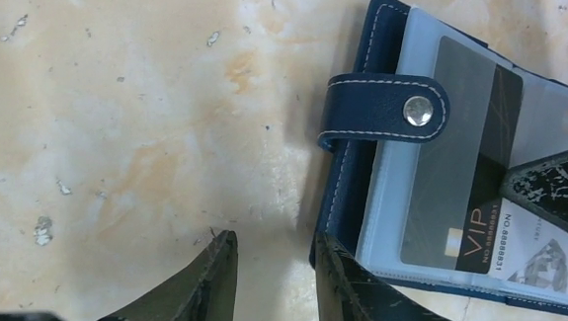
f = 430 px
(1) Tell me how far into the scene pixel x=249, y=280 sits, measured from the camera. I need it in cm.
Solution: 15.4 centimetres
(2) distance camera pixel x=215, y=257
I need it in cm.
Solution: 11.3 centimetres
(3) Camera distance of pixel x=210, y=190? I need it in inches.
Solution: 6.0 inches
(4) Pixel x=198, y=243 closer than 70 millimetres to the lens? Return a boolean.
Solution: false
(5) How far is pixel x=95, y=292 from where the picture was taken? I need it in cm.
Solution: 13.8 centimetres
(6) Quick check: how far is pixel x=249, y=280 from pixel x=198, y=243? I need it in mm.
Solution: 24 millimetres
